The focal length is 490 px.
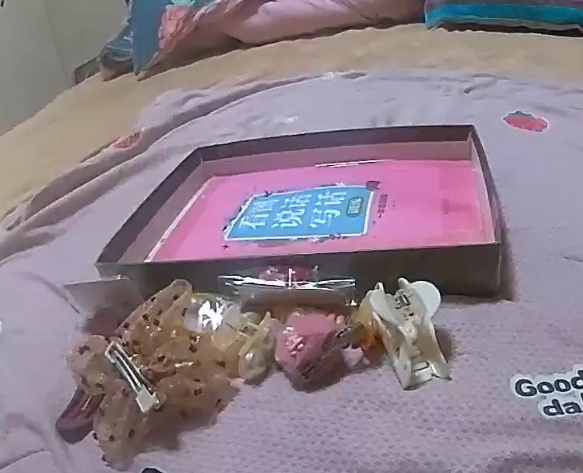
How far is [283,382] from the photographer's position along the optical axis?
27.9 centimetres

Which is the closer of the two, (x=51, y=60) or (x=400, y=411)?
(x=400, y=411)

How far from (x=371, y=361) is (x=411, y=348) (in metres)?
0.028

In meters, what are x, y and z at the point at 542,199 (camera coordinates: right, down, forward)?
(0.216, -0.040, 0.387)

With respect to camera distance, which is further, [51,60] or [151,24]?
[51,60]

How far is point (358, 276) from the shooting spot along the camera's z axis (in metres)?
0.321

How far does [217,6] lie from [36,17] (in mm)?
1936

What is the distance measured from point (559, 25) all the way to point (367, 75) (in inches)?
27.79

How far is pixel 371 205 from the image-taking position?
1.390ft

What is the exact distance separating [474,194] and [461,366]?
204 millimetres

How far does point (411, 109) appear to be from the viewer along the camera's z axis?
24.71 inches

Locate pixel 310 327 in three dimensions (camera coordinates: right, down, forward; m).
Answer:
(0.010, 0.052, 0.276)

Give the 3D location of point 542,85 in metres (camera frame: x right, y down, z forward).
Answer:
(0.380, -0.260, 0.679)

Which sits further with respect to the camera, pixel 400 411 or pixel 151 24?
pixel 151 24

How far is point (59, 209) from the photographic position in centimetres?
57.2

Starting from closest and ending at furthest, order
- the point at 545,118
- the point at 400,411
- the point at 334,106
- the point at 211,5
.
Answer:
1. the point at 400,411
2. the point at 545,118
3. the point at 334,106
4. the point at 211,5

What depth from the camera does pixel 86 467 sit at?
0.252m

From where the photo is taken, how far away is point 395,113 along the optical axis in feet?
2.050

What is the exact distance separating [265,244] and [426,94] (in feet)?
1.340

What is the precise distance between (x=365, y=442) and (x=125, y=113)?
1.010 meters

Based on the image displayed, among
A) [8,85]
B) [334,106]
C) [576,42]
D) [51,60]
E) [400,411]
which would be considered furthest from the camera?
[51,60]

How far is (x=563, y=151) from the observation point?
463 mm

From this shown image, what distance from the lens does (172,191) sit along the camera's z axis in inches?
19.68
